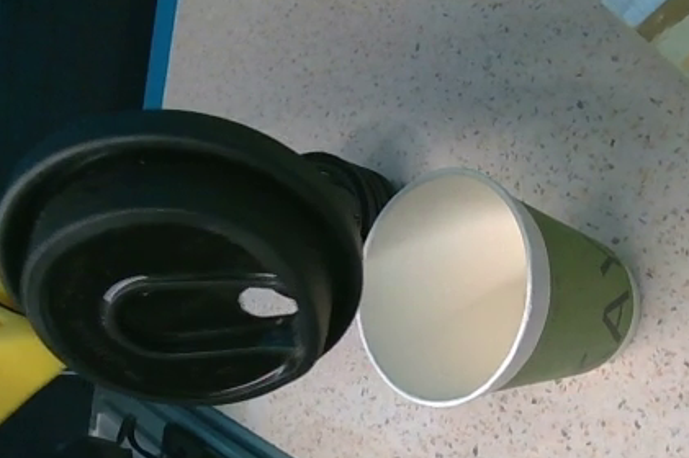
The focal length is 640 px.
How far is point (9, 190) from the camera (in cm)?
13.8
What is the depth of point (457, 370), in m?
0.244
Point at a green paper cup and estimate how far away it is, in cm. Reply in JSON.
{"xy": [436, 295], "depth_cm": 27.0}
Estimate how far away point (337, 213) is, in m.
0.149
